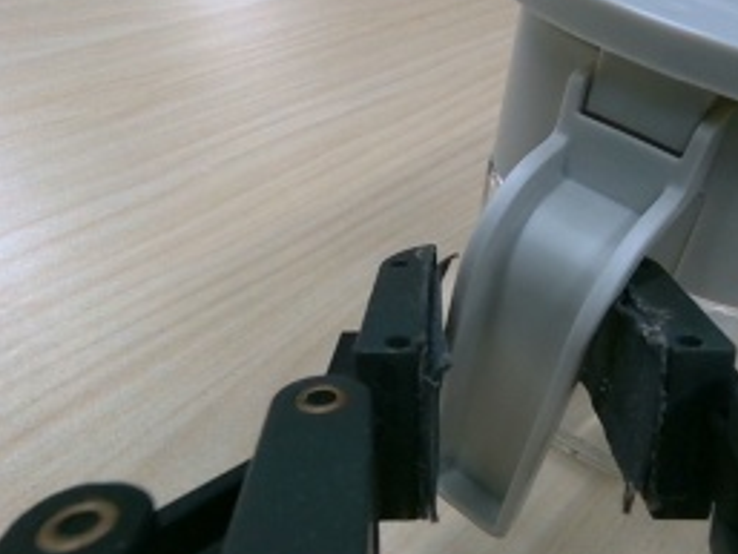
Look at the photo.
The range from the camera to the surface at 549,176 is 8 cm.
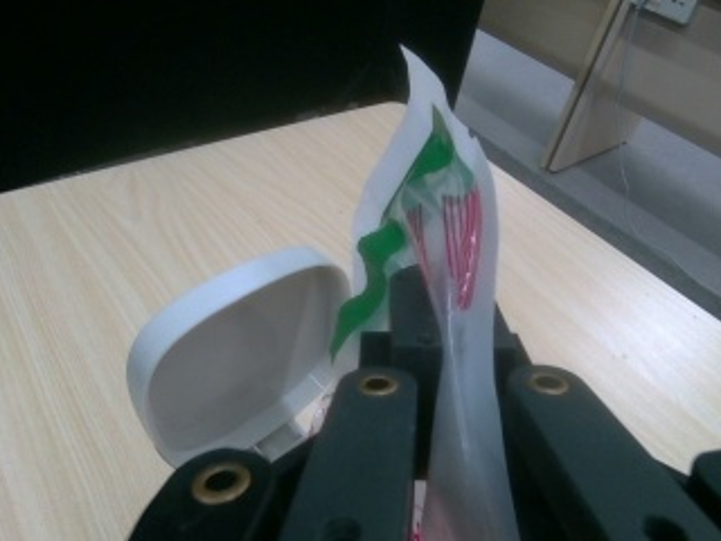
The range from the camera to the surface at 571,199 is 177 cm.
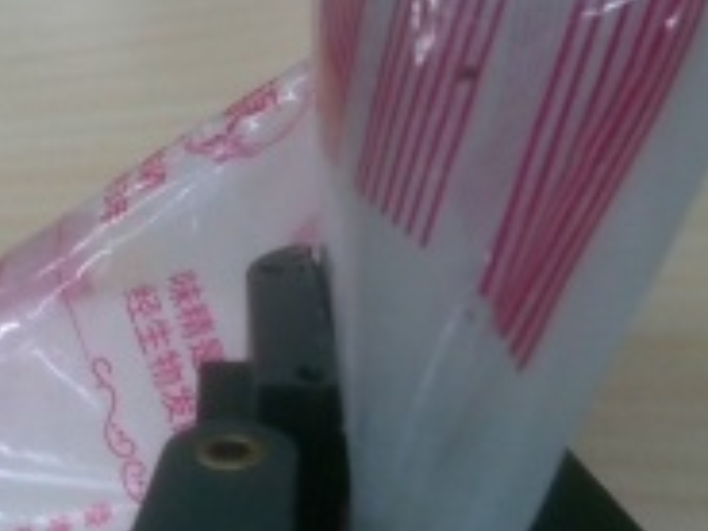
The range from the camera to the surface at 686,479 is 15 cm.
